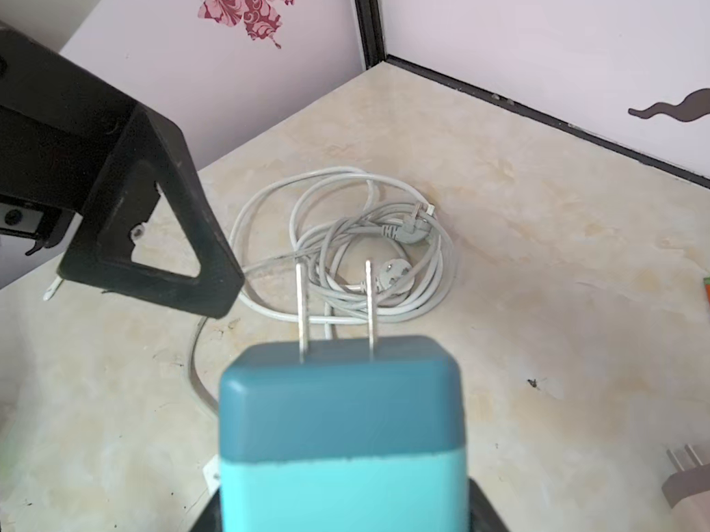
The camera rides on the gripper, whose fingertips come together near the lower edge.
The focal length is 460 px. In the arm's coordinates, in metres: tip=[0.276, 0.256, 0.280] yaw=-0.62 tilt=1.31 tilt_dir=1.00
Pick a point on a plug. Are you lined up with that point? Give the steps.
Plug: at (343, 492)
Going straight down, the gripper lands at: (342, 504)
Error right in the image ≈ 0.004 m
Error up in the image ≈ -0.007 m (measured in the arm's xy plane; from this camera angle, the point appears above the landing spot)
Image right, in the arm's axes = (cos(yaw), sin(yaw)) = (cos(-0.62), sin(-0.62)) = (0.814, -0.581)
Image up, in the arm's axes = (-sin(yaw), cos(yaw)) = (0.581, 0.814)
Move = error right * image right + error up * image up = 0.004 * (0.814, -0.581) + (-0.007) * (0.581, 0.814) = (-0.001, -0.008) m
Target = tip + move = (0.276, 0.256) + (-0.001, -0.008) = (0.275, 0.248) m
Distance to move = sqrt((-0.001)^2 + (-0.008)^2) = 0.008 m
Lined up (within 0.02 m)? 0.008 < 0.02, so yes
